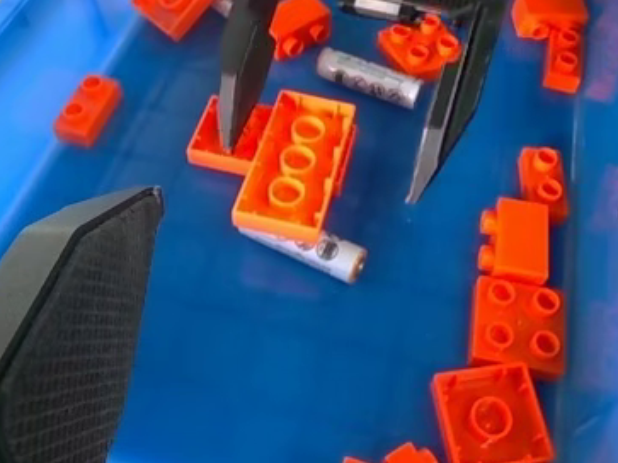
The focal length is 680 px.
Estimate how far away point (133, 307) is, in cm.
8.8
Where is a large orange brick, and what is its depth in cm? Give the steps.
Pixel: (297, 162)
Edges: (255, 153), (341, 181)
Apparent size = √((341 − 255)² + (181 − 153)²) = 90 px
Physical size ≈ 3.2 cm
Depth = focal length × physical size / apparent size = 680 × 3.2 / 90 = 24.2 cm
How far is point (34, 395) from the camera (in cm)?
6.2
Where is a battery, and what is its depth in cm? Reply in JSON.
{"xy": [302, 252], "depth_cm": 23.1}
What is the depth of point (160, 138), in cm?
26.6
